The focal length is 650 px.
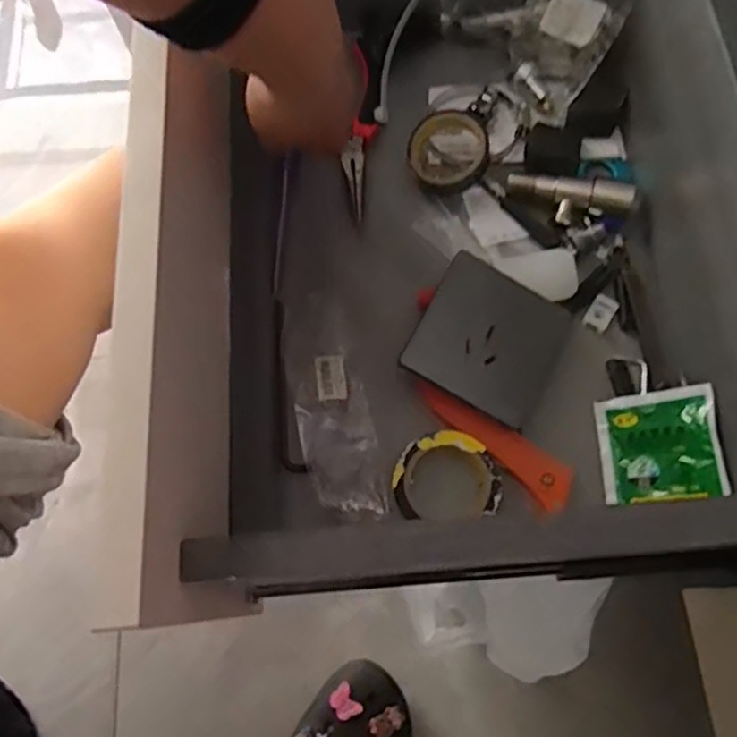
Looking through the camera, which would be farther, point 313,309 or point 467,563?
point 313,309

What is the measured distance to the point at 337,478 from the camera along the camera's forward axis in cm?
40.2

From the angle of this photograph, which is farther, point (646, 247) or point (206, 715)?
point (206, 715)

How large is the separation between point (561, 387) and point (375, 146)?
228 mm

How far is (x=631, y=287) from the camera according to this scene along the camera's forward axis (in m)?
0.44

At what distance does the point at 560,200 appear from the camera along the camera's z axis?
45.4cm

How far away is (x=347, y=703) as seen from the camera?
1.811 ft

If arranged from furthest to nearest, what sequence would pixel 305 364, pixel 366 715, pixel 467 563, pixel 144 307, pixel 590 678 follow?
pixel 590 678 > pixel 366 715 > pixel 305 364 > pixel 467 563 > pixel 144 307

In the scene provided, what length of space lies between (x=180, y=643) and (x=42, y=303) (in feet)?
1.21

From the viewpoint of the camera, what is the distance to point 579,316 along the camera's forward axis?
43.8 centimetres

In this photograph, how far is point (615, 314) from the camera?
1.437 ft

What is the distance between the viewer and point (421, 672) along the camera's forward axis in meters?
0.63

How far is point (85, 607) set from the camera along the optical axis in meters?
0.65

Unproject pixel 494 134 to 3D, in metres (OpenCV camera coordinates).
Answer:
(0.096, -0.179, 0.494)

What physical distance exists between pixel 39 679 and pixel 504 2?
735mm

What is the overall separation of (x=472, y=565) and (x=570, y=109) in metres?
0.33

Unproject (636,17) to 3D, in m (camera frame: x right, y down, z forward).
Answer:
(0.180, -0.236, 0.434)

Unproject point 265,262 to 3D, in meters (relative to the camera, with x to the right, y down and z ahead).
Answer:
(-0.069, -0.071, 0.433)

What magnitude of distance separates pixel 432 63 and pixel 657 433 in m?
0.34

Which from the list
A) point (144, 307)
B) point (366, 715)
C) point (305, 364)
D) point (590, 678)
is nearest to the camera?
point (144, 307)

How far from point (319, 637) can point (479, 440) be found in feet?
1.11

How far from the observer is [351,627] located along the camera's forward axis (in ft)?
2.08

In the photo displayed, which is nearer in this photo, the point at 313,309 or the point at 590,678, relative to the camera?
the point at 313,309
